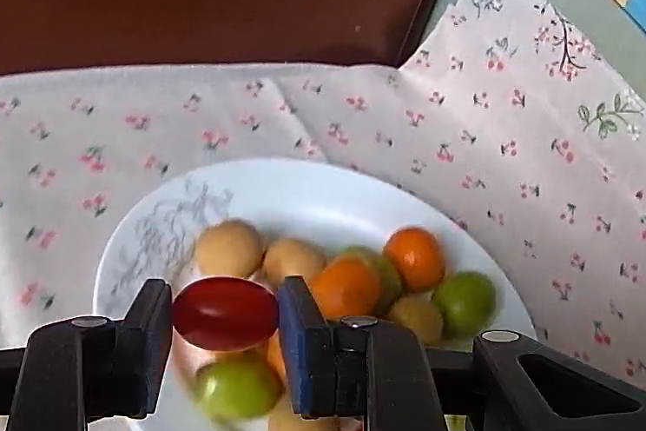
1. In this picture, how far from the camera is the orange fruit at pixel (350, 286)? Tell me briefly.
Estimated at 25.0 centimeters.
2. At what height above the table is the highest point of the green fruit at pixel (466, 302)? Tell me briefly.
It reaches 3.2 centimeters.
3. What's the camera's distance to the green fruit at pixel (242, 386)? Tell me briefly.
Looks like 22.3 centimeters.
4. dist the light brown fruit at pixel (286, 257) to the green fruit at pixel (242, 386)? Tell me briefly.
Around 6.7 centimeters.
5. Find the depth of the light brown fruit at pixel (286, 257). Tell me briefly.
It's about 27.5 centimeters away.
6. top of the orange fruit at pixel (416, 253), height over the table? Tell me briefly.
It reaches 3.4 centimeters.
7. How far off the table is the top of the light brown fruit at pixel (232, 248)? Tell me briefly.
Its top is 2.8 centimeters up.
